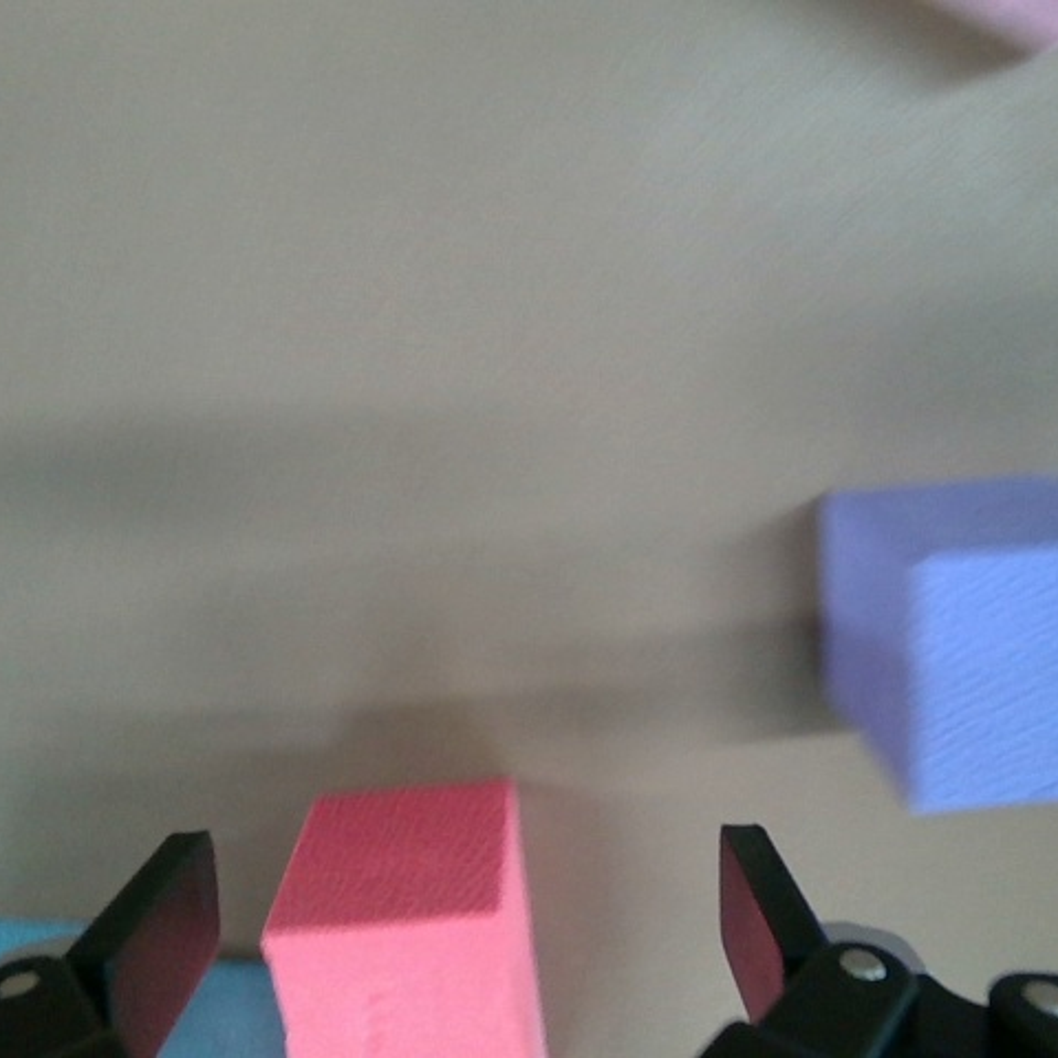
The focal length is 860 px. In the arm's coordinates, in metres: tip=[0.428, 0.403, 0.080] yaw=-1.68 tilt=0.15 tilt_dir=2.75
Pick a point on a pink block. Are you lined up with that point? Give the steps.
Pink block: pixel (400, 953)
Going straight down, the gripper lands at: (496, 666)
Error right in the picture ≈ -0.022 m
Error up in the picture ≈ -0.054 m
Picture right, in the arm's axes = (cos(yaw), sin(yaw)) = (cos(-1.68), sin(-1.68)) = (-0.109, -0.994)
Picture up, in the arm's axes = (-sin(yaw), cos(yaw)) = (0.994, -0.109)
Move = error right × picture right + error up × picture up = -0.022 × (-0.109, -0.994) + (-0.054) × (0.994, -0.109) = (-0.051, 0.028) m
Target = tip + move = (0.428, 0.403) + (-0.051, 0.028) = (0.377, 0.431) m
Length of the move = √((-0.051)² + 0.028²) = 0.058 m
Lined up (within 0.02 m)? 0.058 ≥ 0.02, so no
